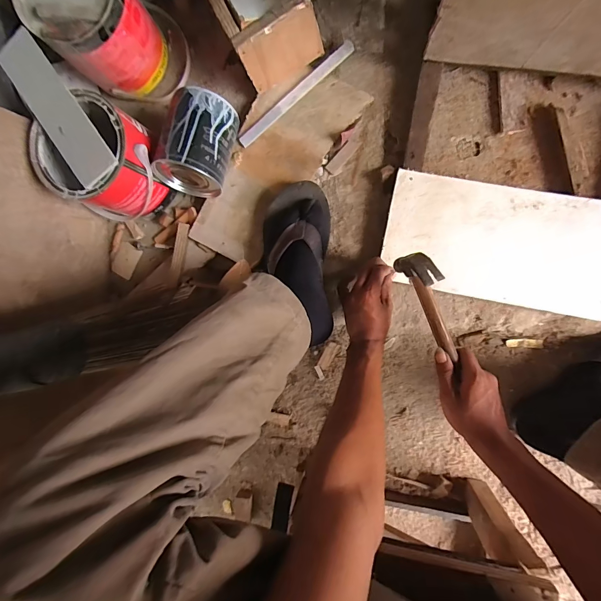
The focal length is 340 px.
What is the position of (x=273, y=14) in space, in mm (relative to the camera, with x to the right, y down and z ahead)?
(-37, -393, 469)

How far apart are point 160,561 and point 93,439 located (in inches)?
3.31

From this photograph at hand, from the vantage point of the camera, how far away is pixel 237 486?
0.68m

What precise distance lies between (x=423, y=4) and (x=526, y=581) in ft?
2.68

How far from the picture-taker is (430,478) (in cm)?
62.7

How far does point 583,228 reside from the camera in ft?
1.66

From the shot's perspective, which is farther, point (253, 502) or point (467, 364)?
point (253, 502)

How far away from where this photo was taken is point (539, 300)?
20.55 inches

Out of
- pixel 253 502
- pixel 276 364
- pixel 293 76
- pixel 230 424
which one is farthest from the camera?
pixel 253 502

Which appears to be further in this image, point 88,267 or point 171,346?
point 88,267

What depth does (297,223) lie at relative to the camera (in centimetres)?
52.6

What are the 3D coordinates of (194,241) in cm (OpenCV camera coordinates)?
(-19.0, -10.5, 60.8)

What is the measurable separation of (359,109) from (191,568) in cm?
61.5

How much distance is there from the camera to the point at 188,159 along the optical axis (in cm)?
49.3

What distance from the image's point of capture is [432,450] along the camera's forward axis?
61.6 cm

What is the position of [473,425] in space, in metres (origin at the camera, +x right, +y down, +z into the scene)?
(0.213, 0.154, 0.419)

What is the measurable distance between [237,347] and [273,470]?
43.2 centimetres

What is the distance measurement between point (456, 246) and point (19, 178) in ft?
2.17

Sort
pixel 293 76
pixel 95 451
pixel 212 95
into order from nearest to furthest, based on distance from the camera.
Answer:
pixel 95 451
pixel 212 95
pixel 293 76

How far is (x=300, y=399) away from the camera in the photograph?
0.65m

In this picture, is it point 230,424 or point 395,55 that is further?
point 395,55

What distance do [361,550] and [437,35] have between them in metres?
0.60

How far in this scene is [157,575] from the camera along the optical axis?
7.50 inches
